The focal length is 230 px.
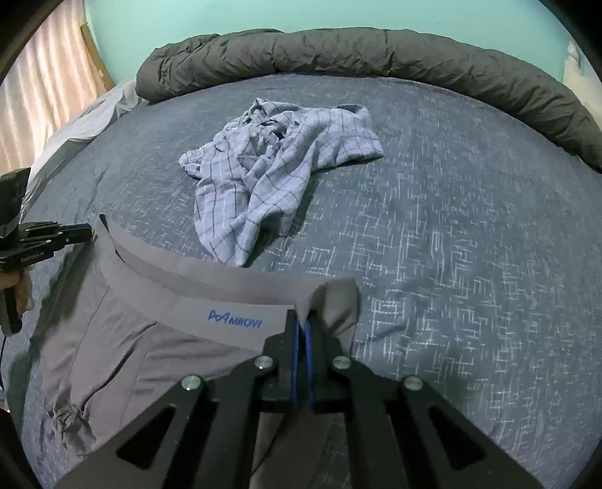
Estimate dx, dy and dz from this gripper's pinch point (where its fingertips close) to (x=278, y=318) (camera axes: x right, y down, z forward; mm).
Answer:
(-15, 0, 8)

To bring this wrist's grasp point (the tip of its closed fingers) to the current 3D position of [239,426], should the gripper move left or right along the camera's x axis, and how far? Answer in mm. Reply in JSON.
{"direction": "left", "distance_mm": 18}

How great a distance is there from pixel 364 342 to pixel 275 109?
0.882ft

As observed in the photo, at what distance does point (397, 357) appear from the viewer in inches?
4.89

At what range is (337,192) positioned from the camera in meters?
0.206

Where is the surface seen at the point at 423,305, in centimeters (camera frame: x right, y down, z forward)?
(8.3, 3.2, 13.9)

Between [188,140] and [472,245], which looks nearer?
[472,245]

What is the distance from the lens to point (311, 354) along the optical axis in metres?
0.089

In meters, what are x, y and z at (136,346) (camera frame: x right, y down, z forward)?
(-0.133, 0.072, 0.142)

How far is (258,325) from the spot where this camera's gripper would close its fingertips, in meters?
0.029

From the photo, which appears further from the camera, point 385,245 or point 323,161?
point 323,161

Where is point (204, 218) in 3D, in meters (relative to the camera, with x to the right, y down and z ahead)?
(-0.081, -0.033, 0.181)

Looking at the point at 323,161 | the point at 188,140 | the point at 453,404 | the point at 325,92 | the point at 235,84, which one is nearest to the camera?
the point at 453,404

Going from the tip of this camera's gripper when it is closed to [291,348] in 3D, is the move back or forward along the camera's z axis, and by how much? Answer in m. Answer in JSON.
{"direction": "back", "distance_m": 0.038}

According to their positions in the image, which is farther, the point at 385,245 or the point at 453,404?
the point at 385,245

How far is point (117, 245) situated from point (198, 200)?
123 mm

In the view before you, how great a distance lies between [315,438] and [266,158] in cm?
21.7

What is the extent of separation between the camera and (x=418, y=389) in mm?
61

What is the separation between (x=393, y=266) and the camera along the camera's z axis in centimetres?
15.8

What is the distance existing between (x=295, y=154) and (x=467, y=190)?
184mm

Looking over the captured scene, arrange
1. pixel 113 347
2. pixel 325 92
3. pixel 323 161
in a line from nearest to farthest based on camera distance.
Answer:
pixel 113 347 → pixel 323 161 → pixel 325 92

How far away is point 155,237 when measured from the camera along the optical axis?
0.204 meters

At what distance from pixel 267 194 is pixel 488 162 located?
29.7 centimetres

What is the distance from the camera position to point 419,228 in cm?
17.3

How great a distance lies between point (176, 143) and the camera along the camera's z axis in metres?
0.326

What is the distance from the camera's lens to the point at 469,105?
325 mm

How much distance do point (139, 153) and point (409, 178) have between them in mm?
470
